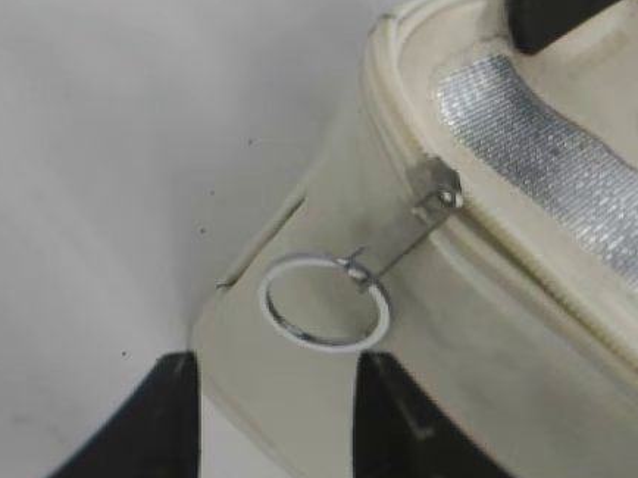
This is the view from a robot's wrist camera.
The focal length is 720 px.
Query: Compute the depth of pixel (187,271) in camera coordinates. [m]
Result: 0.269
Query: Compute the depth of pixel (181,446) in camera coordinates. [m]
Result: 0.098
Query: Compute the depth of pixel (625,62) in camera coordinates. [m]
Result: 0.199
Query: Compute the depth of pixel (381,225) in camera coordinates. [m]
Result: 0.156
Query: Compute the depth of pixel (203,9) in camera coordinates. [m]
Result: 0.351
